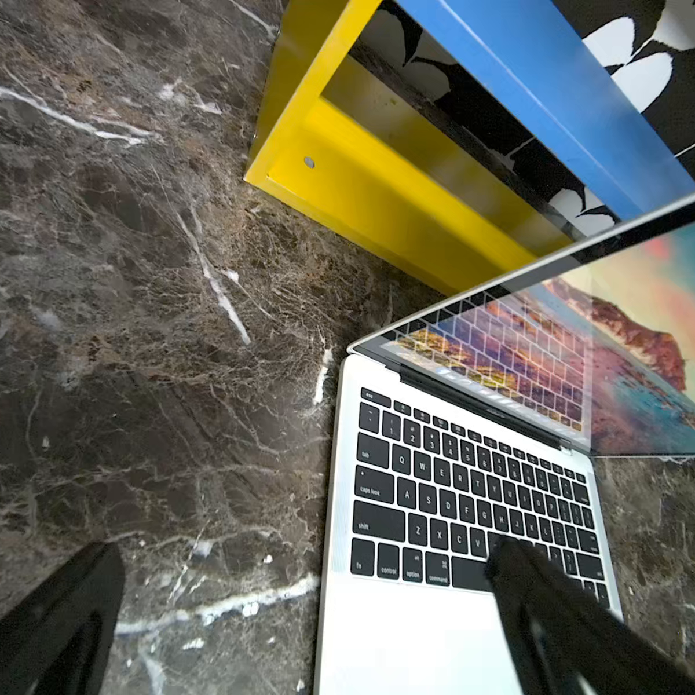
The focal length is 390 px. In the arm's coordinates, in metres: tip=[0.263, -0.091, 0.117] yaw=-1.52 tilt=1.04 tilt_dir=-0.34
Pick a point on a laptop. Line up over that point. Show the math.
Laptop: pixel (391, 637)
Spot straight below the gripper: (179, 550)
Gap right in the image ≈ 0.116 m
Gap up in the image ≈ -0.041 m
Image right, in the arm's axes = (cos(yaw), sin(yaw)) = (cos(-1.52), sin(-1.52)) = (0.051, -0.999)
Image up, in the arm's axes = (-sin(yaw), cos(yaw)) = (0.999, 0.051)
Move = gap right * image right + gap up * image up = 0.116 * (0.051, -0.999) + (-0.041) * (0.999, 0.051) = (-0.035, -0.118) m
Goal = tip + move = (0.263, -0.091) + (-0.035, -0.118) = (0.228, -0.209) m
Length of the move = sqrt((-0.035)^2 + (-0.118)^2) = 0.123 m
Lined up before moving (within 0.02 m)? 0.123 >= 0.02, so no
